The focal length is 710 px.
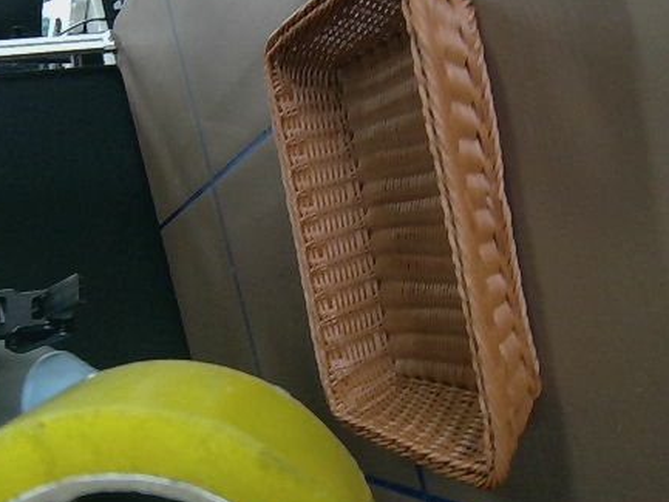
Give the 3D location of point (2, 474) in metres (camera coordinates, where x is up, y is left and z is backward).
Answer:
(-0.033, 0.049, -0.103)

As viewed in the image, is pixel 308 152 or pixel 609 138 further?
pixel 308 152

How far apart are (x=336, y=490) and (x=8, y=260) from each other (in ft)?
4.429

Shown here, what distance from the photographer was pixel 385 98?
57.1 centimetres

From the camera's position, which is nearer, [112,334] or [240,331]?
[240,331]

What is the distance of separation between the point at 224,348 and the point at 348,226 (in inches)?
23.26

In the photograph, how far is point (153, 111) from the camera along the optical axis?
49.87 inches

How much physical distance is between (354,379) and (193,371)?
0.529 meters

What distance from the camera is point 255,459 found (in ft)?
0.336

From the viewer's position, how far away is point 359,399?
633 millimetres

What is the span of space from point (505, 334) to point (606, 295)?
0.069 metres

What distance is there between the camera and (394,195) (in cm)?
58.9

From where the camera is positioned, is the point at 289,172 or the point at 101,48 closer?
the point at 289,172

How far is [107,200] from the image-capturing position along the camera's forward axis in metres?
1.391

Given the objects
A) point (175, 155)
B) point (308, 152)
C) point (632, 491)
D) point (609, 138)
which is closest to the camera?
point (609, 138)

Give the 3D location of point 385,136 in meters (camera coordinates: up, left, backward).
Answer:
(0.093, -0.041, -0.582)

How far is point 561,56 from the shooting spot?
0.414 m

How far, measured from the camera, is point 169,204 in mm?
1300

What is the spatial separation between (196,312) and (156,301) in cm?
16.8

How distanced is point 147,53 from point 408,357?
0.835m

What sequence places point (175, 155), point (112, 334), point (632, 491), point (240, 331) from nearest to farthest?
point (632, 491)
point (240, 331)
point (175, 155)
point (112, 334)

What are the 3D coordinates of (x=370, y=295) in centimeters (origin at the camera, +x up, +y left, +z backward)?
(-4.0, -3.2, -64.2)

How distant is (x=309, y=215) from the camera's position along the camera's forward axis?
2.084ft
